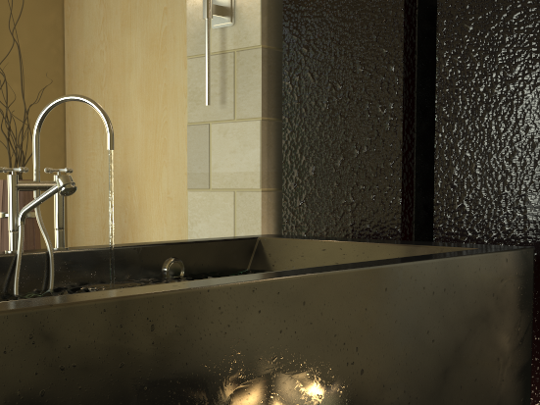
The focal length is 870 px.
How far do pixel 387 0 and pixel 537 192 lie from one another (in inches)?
37.2

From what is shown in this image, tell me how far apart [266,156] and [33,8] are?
207 centimetres

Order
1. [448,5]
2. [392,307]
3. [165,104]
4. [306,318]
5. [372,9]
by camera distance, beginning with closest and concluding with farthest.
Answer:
[306,318] → [392,307] → [448,5] → [372,9] → [165,104]

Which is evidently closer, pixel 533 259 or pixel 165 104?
pixel 533 259

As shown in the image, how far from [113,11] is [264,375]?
141 inches

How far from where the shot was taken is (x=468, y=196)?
3.20 m

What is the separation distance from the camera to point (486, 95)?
3.15 meters

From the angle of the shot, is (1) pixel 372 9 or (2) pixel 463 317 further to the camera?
(1) pixel 372 9

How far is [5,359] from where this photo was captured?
1309 mm

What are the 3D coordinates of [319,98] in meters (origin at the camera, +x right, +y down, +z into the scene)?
(0.20, -0.42, 3.62)

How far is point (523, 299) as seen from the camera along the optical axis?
271 cm

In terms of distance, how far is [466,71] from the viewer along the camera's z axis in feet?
10.5

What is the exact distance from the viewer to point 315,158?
3.64 metres

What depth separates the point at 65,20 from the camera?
5228mm

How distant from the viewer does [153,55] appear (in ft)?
15.5

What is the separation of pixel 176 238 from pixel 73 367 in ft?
10.6

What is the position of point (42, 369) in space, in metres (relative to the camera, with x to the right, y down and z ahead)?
(-0.36, 0.27, 1.36)

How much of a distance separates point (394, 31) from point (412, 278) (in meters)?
1.45

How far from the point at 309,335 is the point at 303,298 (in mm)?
86

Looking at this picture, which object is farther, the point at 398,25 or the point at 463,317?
the point at 398,25

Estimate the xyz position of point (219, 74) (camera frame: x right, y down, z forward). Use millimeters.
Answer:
(-233, -580, 3963)

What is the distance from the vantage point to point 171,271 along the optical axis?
2898mm

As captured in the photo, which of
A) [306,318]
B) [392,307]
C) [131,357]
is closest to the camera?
[131,357]
